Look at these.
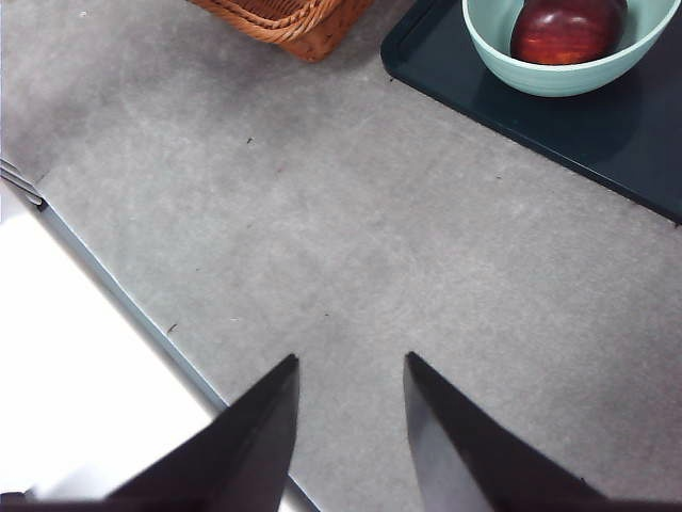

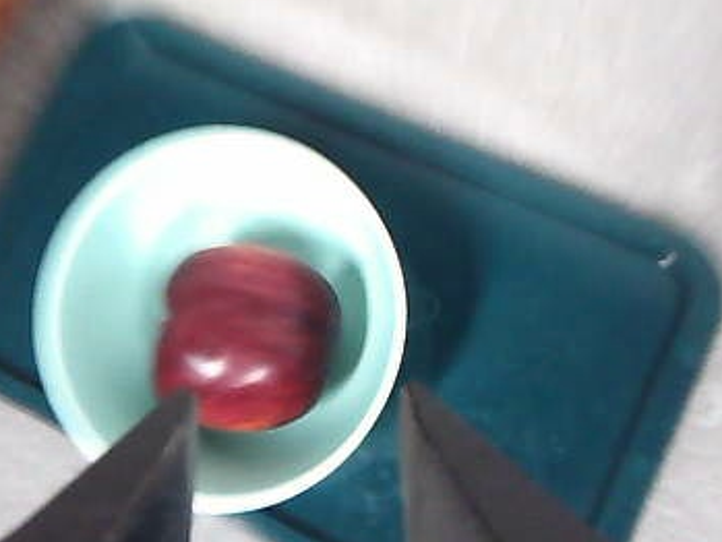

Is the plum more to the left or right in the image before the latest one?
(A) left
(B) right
B
